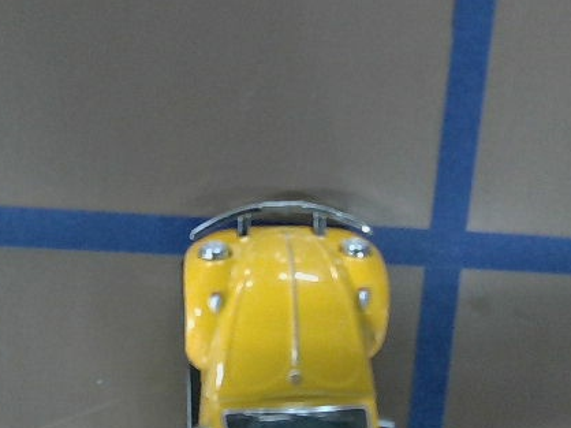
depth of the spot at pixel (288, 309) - 13.9 centimeters
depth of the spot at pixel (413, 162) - 16.9 centimeters
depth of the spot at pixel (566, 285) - 17.9 centimeters
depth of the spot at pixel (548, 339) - 18.0 centimeters
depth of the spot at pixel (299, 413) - 13.3 centimeters
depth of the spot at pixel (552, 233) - 17.6 centimeters
